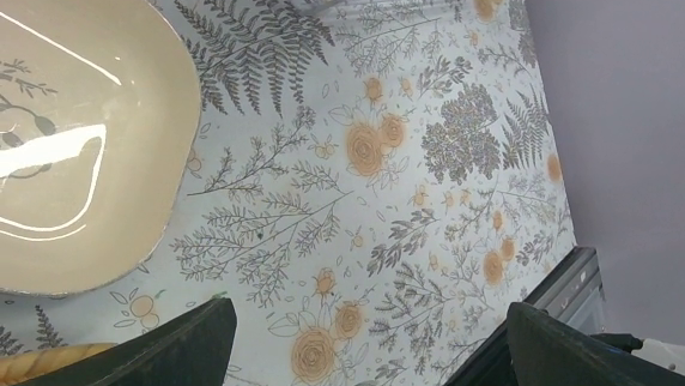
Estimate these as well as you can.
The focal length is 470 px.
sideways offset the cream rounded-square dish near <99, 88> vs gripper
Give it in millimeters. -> left by 135 millimeters
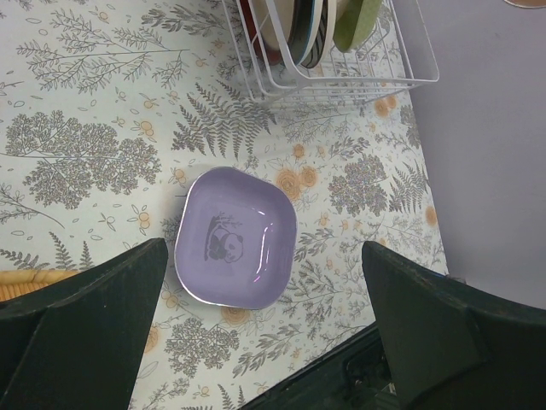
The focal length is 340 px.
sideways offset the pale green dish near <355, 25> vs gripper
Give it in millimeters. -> right by 98 millimeters
